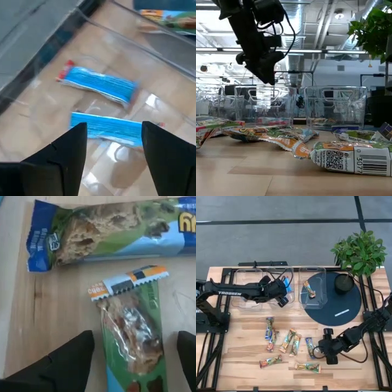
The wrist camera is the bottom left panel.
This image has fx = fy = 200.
- Say the move that gets the fingers lined up with the green-wrapped granola bar located at column 133, row 338. Report lengths in centimetres. Format: JSON Positive means right and up.
- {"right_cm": -0.2, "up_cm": 0.7}
